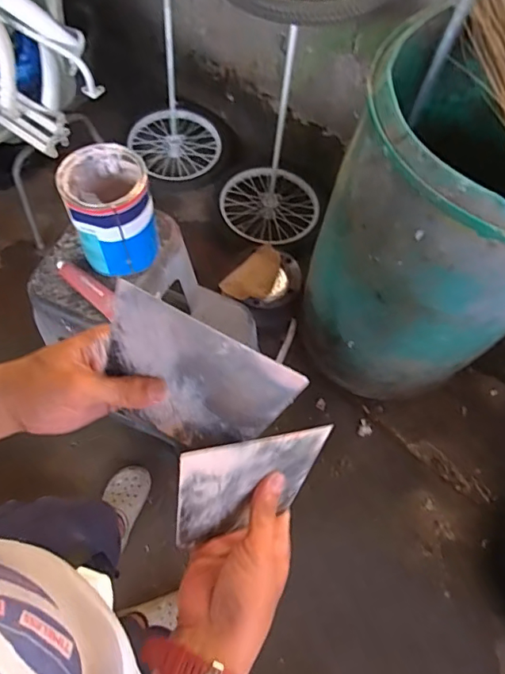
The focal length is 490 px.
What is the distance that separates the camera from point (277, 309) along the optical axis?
1.64m

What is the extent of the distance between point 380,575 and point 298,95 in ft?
5.01

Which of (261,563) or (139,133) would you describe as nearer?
(261,563)

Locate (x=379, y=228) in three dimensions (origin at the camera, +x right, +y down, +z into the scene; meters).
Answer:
(0.253, -0.213, 1.007)

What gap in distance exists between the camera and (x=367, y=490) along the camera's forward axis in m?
1.46

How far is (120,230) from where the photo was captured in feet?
3.02

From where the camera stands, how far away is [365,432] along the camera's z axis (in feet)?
5.03

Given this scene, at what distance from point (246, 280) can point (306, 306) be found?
220mm

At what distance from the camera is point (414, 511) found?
142.6 centimetres

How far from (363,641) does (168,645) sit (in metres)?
1.19

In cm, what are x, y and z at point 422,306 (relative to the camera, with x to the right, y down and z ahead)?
(35.7, -6.0, 105.4)

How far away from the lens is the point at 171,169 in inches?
77.03

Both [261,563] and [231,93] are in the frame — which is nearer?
[261,563]

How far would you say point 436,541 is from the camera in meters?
1.39

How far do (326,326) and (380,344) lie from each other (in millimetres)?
201

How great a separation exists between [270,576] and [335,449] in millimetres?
1187

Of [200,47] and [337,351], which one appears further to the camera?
[200,47]

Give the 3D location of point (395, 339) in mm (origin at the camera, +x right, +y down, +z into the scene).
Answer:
(347, 12, 1208)

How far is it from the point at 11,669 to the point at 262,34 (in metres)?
2.01

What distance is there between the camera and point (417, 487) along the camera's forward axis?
145.8cm

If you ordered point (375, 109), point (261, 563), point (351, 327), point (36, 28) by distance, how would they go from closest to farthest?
point (261, 563) < point (375, 109) < point (351, 327) < point (36, 28)

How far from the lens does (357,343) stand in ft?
4.29

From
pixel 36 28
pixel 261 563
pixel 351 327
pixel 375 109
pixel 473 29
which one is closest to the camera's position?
pixel 261 563
